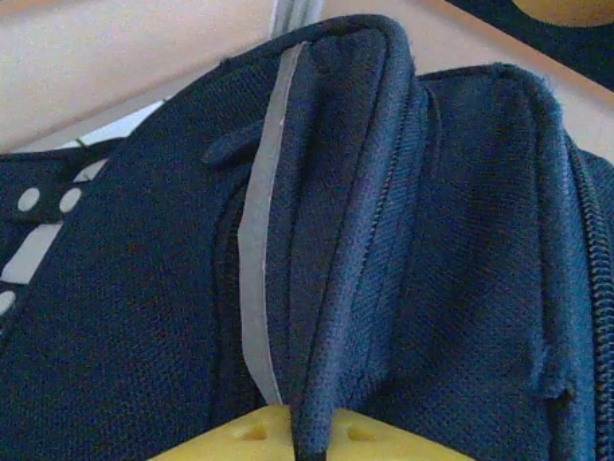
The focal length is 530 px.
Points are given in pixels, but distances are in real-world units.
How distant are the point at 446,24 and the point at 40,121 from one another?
42.0cm

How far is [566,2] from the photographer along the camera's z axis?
19.65 inches

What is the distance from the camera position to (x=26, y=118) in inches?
17.95

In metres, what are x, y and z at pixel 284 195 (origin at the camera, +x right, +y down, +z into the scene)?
(-0.005, -0.007, 0.113)

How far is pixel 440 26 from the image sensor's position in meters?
0.579

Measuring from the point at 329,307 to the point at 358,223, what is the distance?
0.60 inches

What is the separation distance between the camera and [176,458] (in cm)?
7.0

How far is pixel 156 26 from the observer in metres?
0.518

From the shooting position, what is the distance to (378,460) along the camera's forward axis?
0.233ft

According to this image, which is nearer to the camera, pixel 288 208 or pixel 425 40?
pixel 288 208

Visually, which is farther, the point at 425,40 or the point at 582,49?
the point at 425,40

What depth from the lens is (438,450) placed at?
7.3 cm

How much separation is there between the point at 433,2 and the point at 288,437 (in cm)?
58.1

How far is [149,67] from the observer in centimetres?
54.2

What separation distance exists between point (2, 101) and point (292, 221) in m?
0.415

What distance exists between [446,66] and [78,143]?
39.4 cm

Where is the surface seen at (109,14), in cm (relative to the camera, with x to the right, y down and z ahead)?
(-17.5, -19.2, 46.6)

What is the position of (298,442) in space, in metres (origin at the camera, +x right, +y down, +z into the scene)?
(-0.001, 0.030, 0.075)

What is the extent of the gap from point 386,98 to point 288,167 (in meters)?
0.026

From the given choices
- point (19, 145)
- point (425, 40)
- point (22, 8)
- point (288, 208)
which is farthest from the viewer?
point (425, 40)

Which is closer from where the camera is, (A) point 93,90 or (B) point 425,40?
(A) point 93,90

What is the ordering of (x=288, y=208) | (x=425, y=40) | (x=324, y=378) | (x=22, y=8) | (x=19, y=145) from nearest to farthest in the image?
(x=324, y=378)
(x=288, y=208)
(x=22, y=8)
(x=19, y=145)
(x=425, y=40)

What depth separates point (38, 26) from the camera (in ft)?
1.369
